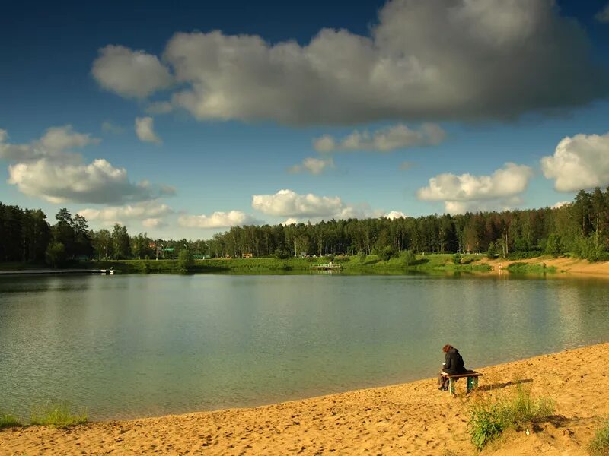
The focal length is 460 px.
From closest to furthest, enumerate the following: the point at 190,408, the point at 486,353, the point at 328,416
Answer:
the point at 328,416
the point at 190,408
the point at 486,353

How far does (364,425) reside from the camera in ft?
44.2

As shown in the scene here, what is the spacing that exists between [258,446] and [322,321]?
29883 mm

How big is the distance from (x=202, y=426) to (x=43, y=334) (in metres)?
27.1

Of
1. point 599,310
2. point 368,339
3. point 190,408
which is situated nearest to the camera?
point 190,408

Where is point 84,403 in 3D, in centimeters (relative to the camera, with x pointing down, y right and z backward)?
(731, -915, -1923)

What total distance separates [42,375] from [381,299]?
43.6m

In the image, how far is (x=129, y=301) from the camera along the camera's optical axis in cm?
6184

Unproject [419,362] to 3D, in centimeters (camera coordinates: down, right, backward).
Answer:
(736, 632, -2539)

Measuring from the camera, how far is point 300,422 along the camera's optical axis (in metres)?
14.5

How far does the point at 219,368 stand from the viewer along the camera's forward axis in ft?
81.5

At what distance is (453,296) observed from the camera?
61906 mm

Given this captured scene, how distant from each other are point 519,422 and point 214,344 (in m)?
24.9

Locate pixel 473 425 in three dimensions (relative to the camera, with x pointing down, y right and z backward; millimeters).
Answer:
(4482, 3825, -10516)

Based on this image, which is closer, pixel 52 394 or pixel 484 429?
pixel 484 429

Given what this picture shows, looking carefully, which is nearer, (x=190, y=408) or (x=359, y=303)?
(x=190, y=408)

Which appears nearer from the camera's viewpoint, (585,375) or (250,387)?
(585,375)

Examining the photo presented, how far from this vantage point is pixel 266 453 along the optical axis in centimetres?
1178

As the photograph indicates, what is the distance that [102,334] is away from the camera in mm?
35875

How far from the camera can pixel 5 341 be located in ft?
108

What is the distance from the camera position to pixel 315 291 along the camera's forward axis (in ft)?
250

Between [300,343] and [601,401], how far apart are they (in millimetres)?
20110

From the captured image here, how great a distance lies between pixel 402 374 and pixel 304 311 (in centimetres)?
2649
